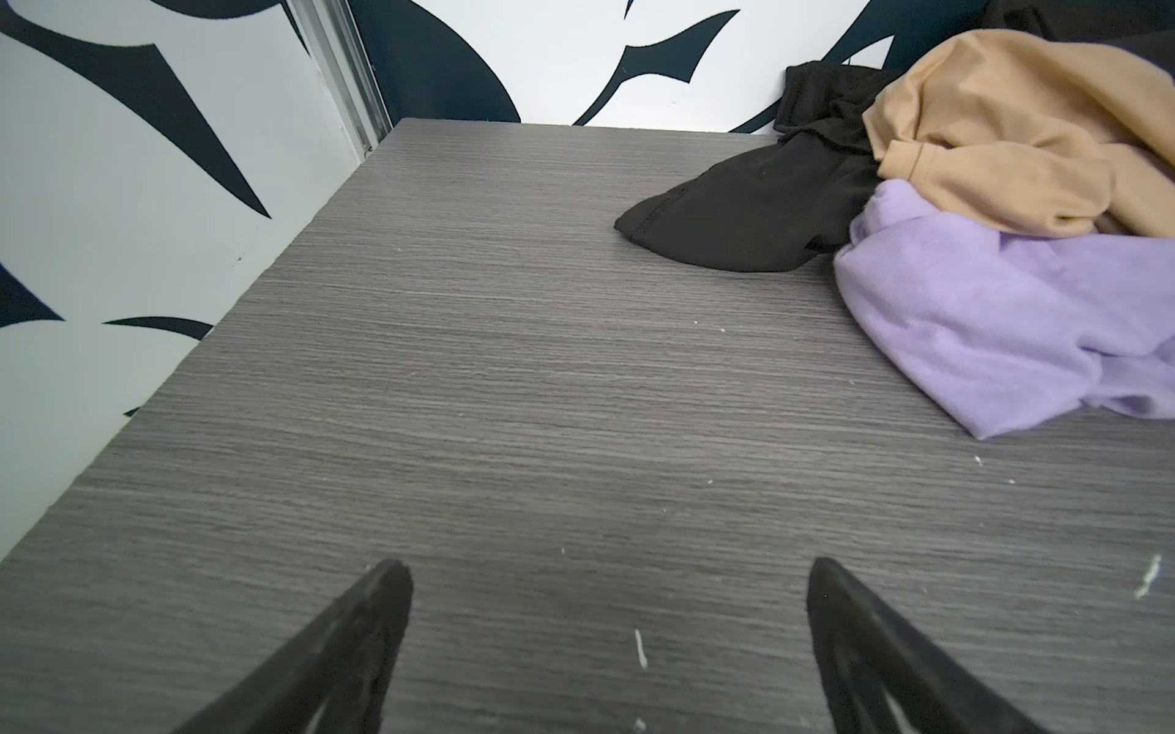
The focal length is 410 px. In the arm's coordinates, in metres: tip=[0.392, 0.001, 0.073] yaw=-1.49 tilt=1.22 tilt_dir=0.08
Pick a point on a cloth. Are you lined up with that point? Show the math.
Cloth: at (1025, 327)
Where the gripper would land, going straight down: (599, 646)
Error right in the image: about 0.185 m
Error up in the image: about 0.098 m
Image right, in the arm's axes = (cos(yaw), sin(yaw)) = (cos(-1.49), sin(-1.49)) = (0.081, -0.997)
Image up, in the arm's axes = (-sin(yaw), cos(yaw)) = (0.997, 0.081)
Move = error right * image right + error up * image up = 0.185 * (0.081, -0.997) + 0.098 * (0.997, 0.081) = (0.113, -0.177) m
Target = tip + move = (0.392, 0.001) + (0.113, -0.177) = (0.505, -0.176) m
Length of the move = sqrt(0.113^2 + (-0.177)^2) = 0.210 m
Lined up (within 0.02 m)? 0.210 >= 0.02, so no
